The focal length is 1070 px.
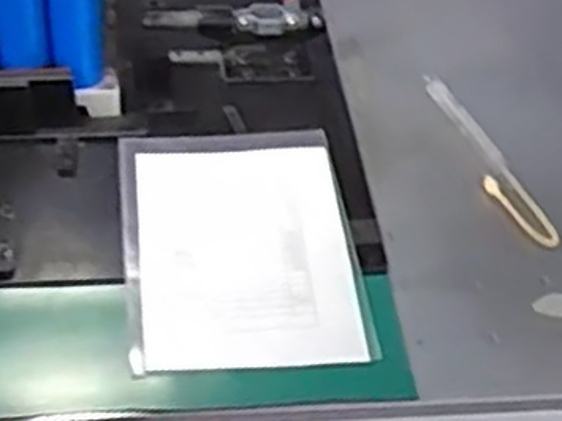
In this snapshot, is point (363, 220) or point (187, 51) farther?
point (187, 51)

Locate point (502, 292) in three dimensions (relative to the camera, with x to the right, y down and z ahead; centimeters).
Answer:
(15.5, 5.7, 76.8)

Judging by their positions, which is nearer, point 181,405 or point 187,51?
point 181,405

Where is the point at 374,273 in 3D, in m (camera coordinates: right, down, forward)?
(0.066, 0.044, 0.769)

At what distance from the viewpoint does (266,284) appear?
29.74 inches

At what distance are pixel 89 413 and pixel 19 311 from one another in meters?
0.098

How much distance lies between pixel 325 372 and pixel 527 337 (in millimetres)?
144

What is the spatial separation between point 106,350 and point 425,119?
347 millimetres

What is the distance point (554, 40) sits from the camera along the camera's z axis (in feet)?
3.233

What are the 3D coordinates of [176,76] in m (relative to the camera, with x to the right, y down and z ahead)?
(-0.090, -0.115, 0.921)

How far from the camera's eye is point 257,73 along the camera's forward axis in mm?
919

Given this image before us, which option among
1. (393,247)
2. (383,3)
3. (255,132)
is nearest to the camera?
(393,247)

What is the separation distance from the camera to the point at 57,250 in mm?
755

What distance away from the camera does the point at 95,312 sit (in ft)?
2.401

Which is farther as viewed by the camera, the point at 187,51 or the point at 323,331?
the point at 187,51

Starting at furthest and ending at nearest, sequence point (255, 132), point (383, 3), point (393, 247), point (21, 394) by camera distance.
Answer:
point (383, 3) > point (255, 132) > point (393, 247) > point (21, 394)

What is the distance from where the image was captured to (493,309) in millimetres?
757

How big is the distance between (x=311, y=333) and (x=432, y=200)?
0.161 metres

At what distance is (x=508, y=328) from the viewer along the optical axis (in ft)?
2.451

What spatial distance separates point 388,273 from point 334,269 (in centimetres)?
3.9

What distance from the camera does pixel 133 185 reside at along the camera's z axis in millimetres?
806

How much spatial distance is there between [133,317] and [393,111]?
1.015ft

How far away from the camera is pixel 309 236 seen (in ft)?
2.571
